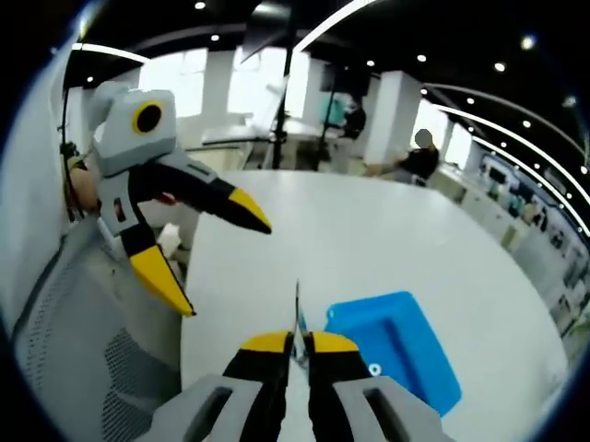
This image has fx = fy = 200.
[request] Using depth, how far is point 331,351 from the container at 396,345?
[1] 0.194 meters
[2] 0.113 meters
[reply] 1
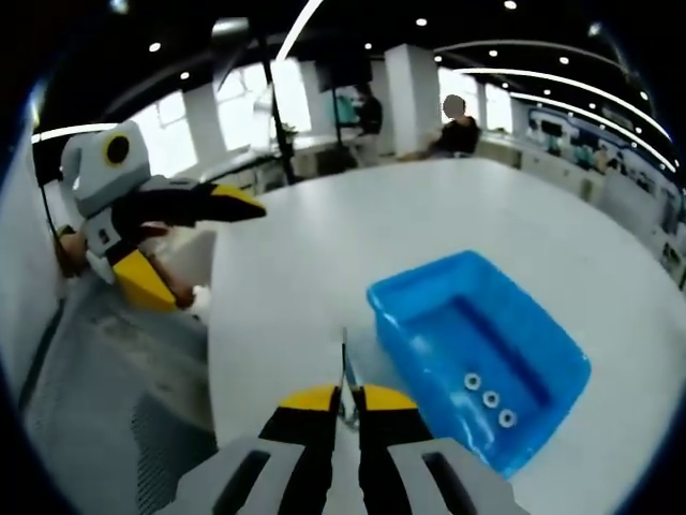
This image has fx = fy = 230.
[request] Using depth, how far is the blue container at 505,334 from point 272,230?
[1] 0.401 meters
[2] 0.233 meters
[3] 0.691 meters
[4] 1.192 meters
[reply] 1
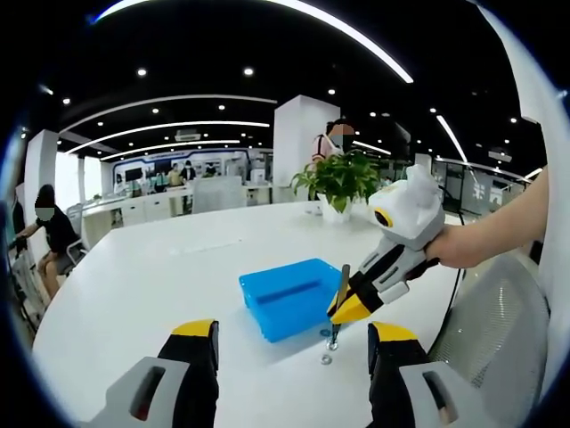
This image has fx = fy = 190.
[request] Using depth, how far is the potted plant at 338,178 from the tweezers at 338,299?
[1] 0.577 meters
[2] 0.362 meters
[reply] 1
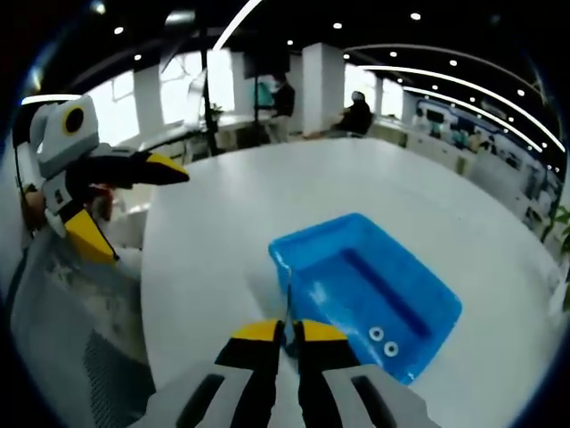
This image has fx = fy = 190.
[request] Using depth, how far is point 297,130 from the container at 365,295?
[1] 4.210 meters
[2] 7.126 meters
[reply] 1
